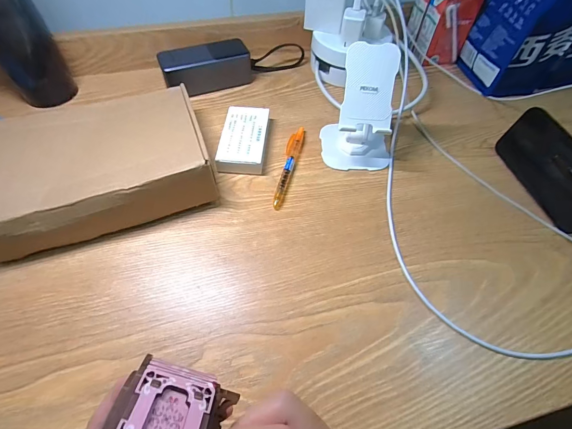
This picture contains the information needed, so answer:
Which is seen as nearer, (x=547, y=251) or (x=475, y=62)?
(x=547, y=251)

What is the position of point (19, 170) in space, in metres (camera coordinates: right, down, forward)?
(-0.276, -0.046, 0.342)

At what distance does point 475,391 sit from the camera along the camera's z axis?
27.7 centimetres

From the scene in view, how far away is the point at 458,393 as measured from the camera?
27.6cm

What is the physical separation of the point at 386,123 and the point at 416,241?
0.454 feet

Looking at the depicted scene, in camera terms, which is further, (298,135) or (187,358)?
(298,135)

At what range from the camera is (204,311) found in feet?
1.017

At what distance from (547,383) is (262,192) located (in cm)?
32.5

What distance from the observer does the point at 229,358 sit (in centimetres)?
28.6

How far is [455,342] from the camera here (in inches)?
11.81

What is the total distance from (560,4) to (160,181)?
1.767ft

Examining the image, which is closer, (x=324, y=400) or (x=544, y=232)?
(x=324, y=400)

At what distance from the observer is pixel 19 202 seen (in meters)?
0.316

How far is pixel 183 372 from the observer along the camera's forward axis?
169mm

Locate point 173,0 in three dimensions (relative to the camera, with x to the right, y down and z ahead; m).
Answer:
(-0.211, -0.401, 0.618)

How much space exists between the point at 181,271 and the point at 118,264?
2.50 inches

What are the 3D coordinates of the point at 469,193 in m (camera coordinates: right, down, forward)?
(0.223, -0.025, 0.403)

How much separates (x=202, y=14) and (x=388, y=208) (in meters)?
0.528

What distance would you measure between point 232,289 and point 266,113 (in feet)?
0.816

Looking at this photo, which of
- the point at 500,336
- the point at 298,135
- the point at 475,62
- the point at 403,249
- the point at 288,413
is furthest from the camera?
the point at 475,62

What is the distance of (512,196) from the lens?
407 mm

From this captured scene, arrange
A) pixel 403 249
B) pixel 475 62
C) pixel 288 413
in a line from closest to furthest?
1. pixel 288 413
2. pixel 403 249
3. pixel 475 62

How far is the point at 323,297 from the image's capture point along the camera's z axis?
1.055 ft
